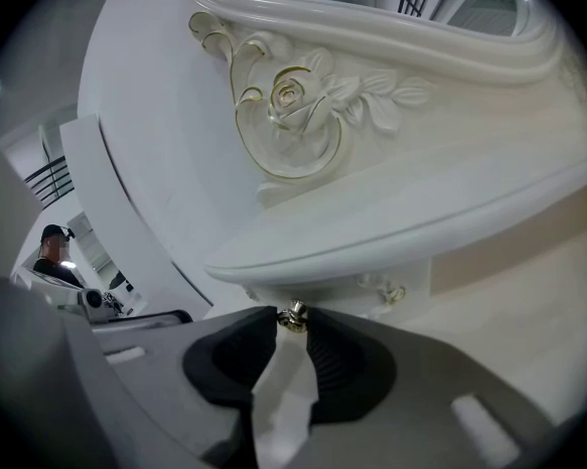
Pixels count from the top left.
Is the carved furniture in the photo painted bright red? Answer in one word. No
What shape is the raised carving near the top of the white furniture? It is shaped like a rose with leaves and curling scrolls.
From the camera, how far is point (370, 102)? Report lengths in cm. About 10.7 cm.
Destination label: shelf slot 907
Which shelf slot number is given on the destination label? The label gives shelf slot 907.
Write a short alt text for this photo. A robot gripper reaches for a small metal knob on ornate white furniture with carved floral trim.
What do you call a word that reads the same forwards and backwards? A palindrome
